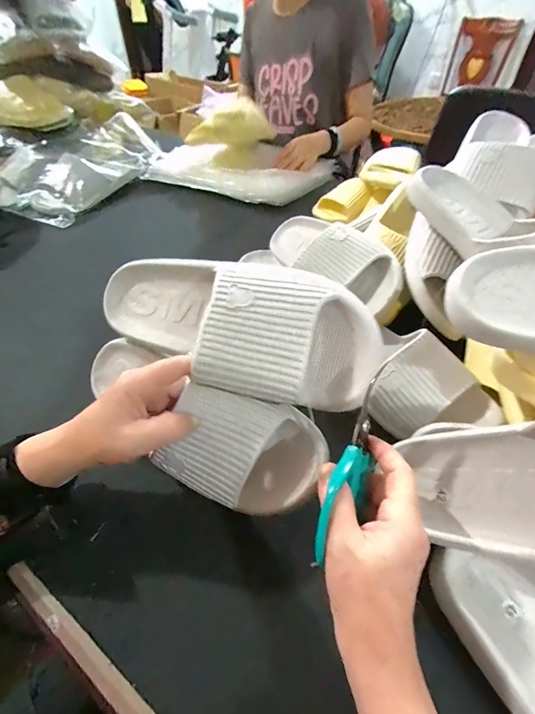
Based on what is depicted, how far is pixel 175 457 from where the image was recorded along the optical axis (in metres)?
0.301

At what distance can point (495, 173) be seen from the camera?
45.2 cm

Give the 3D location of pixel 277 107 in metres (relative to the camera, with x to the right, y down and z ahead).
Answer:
(0.030, -0.750, 1.041)

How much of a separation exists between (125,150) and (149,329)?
782 millimetres

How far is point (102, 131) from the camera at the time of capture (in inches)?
32.73

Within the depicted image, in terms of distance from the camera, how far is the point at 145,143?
2.981ft

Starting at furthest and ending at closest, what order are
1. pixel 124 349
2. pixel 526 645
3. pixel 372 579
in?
pixel 124 349, pixel 526 645, pixel 372 579

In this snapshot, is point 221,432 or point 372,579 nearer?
point 372,579

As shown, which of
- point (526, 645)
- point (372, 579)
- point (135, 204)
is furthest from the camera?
point (135, 204)

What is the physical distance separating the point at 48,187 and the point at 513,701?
1.059 metres

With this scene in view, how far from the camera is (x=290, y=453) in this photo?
31.6cm

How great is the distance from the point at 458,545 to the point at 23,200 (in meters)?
1.019

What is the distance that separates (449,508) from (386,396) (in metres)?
0.120

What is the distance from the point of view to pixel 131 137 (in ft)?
3.151

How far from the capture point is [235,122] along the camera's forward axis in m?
0.931

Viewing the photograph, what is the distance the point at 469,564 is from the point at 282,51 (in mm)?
1218

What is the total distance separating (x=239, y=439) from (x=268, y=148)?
35.48 inches

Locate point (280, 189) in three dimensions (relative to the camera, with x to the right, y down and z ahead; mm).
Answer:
(29, -381, 787)

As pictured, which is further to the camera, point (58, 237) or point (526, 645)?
point (58, 237)

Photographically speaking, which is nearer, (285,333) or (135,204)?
(285,333)

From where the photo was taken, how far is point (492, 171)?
1.486 ft

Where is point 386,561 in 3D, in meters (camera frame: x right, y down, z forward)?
(0.072, 0.124, 0.210)

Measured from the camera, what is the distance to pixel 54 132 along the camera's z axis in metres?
0.828
